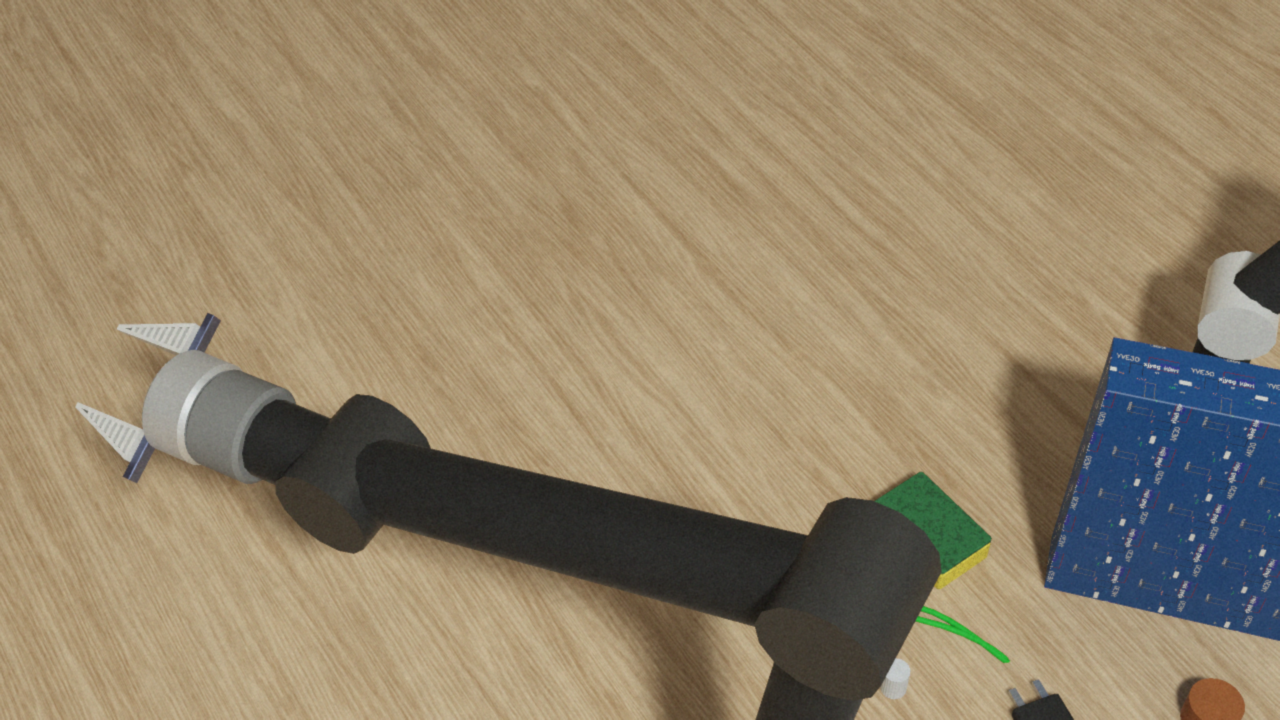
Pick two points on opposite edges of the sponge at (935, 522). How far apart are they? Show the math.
Real span ~ 9.8 cm
Endpoints: (906, 480), (968, 569)
Apparent span = sqrt((968 - 906)**2 + (569 - 480)**2) = 108 px
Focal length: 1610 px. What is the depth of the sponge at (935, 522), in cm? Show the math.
Distance = focal length * real span / apparent span = 1610 * 9.8 / 108 = 146.1 cm
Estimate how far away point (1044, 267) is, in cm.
165.7
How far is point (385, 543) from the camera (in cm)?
145.3
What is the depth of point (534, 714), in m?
1.339
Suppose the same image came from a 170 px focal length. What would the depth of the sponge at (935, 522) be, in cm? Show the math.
Distance = focal length * real span / apparent span = 170 * 9.8 / 108 = 15.4 cm
